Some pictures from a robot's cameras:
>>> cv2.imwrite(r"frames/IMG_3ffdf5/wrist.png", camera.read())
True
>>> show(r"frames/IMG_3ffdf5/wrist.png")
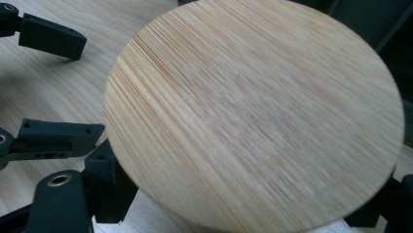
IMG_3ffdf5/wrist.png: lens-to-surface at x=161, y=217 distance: 12 centimetres
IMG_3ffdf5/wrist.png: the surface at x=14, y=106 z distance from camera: 16 centimetres
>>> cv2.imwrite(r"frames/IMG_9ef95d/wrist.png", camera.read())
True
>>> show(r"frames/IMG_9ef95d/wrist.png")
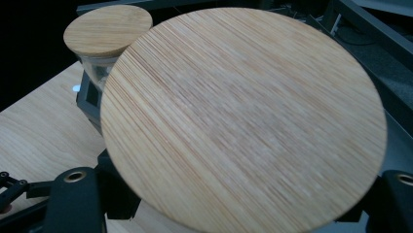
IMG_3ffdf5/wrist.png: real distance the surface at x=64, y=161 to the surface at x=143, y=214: 6 centimetres
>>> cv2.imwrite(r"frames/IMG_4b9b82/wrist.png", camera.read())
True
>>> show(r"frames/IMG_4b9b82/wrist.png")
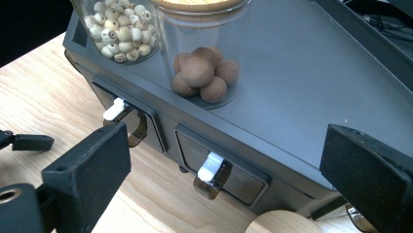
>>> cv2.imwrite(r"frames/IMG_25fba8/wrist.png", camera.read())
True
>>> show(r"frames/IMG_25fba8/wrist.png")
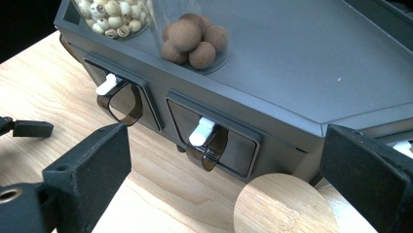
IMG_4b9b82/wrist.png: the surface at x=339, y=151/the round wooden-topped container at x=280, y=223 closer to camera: The surface at x=339, y=151
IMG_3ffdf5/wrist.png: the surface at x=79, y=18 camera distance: 21 centimetres
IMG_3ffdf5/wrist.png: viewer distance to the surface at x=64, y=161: 13 centimetres
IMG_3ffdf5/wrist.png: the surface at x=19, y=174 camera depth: 13 centimetres
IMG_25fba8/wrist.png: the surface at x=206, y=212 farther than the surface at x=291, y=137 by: 10 centimetres
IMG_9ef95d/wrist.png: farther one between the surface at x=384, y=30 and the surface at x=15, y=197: The surface at x=15, y=197
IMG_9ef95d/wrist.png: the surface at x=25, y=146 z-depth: 34 centimetres
